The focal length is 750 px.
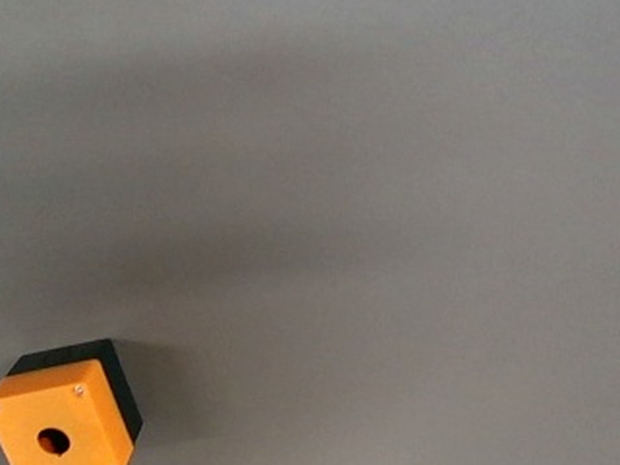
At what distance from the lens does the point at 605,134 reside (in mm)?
473

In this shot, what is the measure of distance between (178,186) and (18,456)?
210 millimetres

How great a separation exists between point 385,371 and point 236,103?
216 mm

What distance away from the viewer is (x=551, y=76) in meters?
0.462

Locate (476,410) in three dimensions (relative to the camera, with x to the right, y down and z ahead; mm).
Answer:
(124, 132, 545)

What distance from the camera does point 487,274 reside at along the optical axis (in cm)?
50.8

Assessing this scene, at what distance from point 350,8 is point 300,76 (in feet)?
0.165

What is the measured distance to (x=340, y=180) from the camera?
49.0 centimetres

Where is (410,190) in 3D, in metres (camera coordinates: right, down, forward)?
(0.066, -0.027, 0.490)

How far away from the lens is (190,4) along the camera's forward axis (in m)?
0.457

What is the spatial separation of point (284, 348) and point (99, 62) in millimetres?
226

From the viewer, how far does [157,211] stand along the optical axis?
502 mm

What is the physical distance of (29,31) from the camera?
0.466m

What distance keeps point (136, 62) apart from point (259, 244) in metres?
0.139

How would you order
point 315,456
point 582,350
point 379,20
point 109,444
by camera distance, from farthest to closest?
point 315,456, point 582,350, point 109,444, point 379,20

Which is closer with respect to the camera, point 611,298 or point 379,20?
point 379,20

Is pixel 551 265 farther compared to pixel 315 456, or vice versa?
pixel 315 456

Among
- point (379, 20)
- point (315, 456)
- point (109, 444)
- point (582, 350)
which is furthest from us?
point (315, 456)

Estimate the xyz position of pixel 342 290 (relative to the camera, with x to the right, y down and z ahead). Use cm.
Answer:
(2.3, 4.0, 51.6)

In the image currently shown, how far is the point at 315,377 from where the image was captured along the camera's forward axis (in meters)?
0.540

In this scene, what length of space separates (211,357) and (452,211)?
0.200 metres

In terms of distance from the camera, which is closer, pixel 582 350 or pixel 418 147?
pixel 418 147

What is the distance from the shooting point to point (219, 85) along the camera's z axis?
47.3cm
